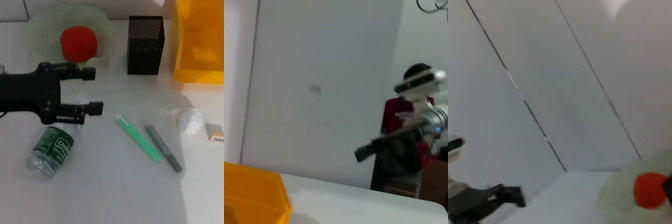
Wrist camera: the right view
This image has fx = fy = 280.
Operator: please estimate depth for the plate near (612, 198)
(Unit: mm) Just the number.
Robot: 619
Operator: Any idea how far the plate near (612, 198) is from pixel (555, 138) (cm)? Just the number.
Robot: 43.6
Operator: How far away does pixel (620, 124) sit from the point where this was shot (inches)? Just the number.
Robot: 29.1
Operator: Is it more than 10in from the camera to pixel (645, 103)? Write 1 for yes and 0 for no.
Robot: 1
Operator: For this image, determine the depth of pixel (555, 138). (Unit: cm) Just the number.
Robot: 102.3
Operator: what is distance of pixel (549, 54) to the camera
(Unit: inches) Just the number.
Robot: 32.2
